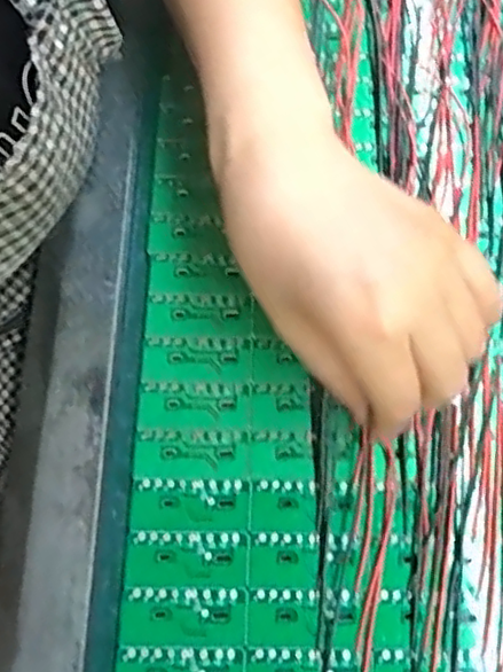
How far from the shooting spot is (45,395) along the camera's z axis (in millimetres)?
310

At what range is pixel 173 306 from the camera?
32.4cm

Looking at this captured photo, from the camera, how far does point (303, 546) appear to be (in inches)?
11.70

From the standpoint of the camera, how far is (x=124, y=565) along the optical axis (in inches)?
11.83

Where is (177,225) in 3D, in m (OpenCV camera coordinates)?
(-0.035, -0.054, 0.335)

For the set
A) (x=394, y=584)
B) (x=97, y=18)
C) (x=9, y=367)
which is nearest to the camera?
(x=97, y=18)

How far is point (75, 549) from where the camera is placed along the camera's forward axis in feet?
0.961

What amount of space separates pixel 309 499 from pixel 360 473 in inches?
0.92

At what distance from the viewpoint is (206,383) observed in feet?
1.034

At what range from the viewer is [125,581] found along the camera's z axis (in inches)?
11.65

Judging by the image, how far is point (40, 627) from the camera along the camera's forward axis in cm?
28.6

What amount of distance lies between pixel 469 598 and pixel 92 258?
21.2 centimetres

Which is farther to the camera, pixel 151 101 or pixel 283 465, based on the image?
pixel 151 101

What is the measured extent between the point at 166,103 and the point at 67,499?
0.630 feet

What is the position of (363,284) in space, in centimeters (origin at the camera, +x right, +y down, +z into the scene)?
(3.7, -1.8, 22.8)

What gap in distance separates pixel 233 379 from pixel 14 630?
123 millimetres

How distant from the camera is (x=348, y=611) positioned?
290 mm

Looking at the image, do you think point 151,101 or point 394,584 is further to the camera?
point 151,101

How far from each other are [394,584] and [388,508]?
2.8 centimetres

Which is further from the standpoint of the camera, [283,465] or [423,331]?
[283,465]

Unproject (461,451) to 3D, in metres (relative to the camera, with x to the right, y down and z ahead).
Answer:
(0.088, 0.046, 0.300)

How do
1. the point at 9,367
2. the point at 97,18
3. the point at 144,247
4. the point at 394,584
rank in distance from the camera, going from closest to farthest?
the point at 97,18
the point at 394,584
the point at 144,247
the point at 9,367

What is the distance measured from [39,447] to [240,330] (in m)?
0.096
